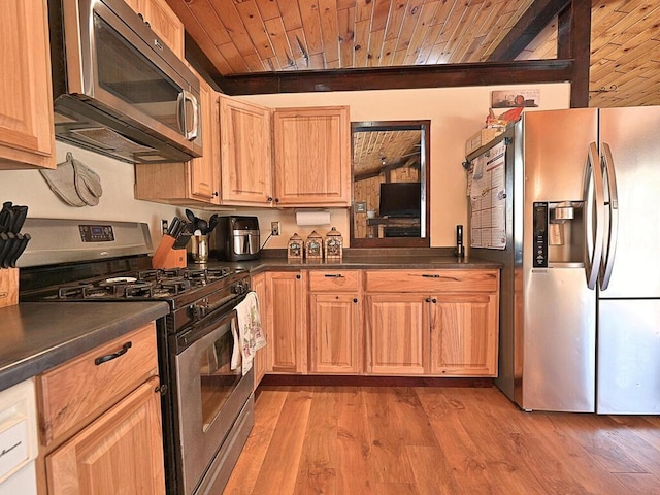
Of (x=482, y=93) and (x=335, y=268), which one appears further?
(x=482, y=93)

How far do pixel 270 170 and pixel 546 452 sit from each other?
94.4 inches

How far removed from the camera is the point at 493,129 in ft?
7.95

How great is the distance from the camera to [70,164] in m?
1.43

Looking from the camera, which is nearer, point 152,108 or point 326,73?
point 152,108

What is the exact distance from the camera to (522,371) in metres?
2.02

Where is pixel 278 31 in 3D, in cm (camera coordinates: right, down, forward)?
(-37, -158, 246)

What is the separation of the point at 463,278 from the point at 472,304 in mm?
189

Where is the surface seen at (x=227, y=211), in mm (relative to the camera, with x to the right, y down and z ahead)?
(-894, -310, 2930)

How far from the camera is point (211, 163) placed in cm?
217

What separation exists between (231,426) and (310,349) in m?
0.88

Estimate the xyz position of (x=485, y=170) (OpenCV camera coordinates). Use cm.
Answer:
(112, -55, 243)

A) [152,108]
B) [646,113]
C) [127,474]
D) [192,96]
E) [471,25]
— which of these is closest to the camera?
[127,474]

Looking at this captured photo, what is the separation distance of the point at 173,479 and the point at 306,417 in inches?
40.6

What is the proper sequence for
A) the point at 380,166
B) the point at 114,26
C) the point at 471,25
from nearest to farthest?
the point at 114,26, the point at 471,25, the point at 380,166

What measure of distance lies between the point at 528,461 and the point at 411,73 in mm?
2759

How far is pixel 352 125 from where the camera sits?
2865 millimetres

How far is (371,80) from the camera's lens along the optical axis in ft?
9.26

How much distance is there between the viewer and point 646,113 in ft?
6.20

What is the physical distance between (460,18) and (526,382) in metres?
2.69

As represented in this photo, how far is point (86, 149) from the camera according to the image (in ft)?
5.10

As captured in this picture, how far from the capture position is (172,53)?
146 centimetres

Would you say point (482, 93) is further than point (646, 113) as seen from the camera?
Yes
